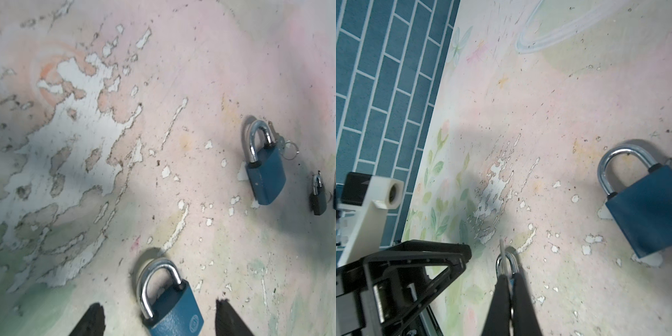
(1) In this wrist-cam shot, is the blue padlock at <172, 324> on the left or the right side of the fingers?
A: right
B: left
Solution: A
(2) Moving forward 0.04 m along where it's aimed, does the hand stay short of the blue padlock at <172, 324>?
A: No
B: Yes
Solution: A
